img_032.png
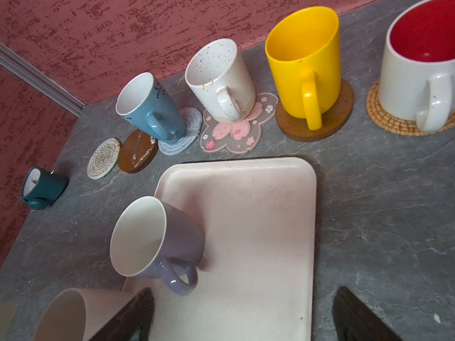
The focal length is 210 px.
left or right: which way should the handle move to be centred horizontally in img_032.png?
left
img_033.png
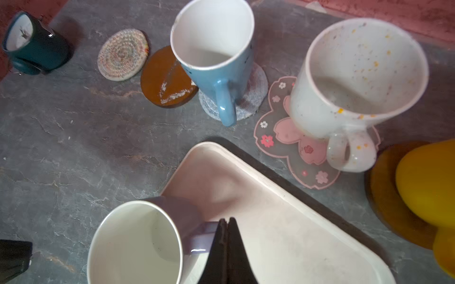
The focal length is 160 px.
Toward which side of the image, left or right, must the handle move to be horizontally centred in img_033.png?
left
